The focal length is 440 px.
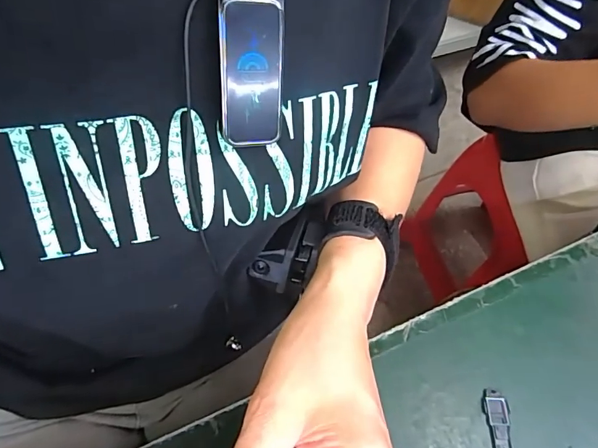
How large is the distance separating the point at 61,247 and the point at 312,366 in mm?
124

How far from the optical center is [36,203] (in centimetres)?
18.2

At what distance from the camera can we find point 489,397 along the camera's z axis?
30.2 centimetres

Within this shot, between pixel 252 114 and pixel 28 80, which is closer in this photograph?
pixel 28 80

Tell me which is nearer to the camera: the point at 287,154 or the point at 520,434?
the point at 287,154

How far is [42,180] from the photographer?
179 millimetres

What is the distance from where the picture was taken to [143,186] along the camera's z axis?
7.80 inches

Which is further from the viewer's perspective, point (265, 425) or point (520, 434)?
point (520, 434)

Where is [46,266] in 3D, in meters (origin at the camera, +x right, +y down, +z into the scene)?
(-0.111, 0.019, 0.197)

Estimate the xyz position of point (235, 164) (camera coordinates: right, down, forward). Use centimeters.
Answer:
(-3.0, -2.8, 20.7)

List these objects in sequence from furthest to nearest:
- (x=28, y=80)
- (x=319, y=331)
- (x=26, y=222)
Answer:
1. (x=319, y=331)
2. (x=26, y=222)
3. (x=28, y=80)

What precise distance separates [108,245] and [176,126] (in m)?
0.064

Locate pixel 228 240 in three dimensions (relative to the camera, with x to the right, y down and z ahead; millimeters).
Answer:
(-37, 8, 229)

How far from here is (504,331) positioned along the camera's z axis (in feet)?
1.066

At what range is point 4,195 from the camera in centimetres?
17.5

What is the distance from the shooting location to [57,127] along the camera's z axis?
0.171m

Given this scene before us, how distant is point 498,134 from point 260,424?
72.8cm

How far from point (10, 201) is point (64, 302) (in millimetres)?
59

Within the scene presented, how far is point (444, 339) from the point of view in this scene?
0.321 metres

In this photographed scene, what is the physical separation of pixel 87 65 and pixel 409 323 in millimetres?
267

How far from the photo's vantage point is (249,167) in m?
0.210

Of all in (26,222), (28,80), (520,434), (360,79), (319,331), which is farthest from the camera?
(520,434)
